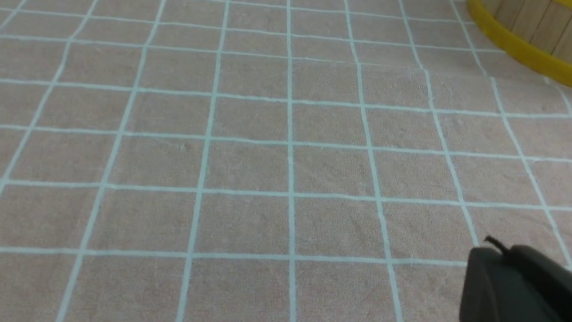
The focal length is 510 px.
Can you tell how far pixel (219, 304) is from the camera? Roughly is fine.
Answer: 22 cm.
Between pixel (459, 159) and pixel (363, 102), how far is it? Roughly is fine.
Answer: 7 cm.
Give me the direct distance from pixel (545, 247) to pixel (39, 136). Roughly is fine.
Answer: 28 cm.
Give the depth of pixel (54, 112) relative to the camera. Roughly is fine.
Answer: 30 cm.
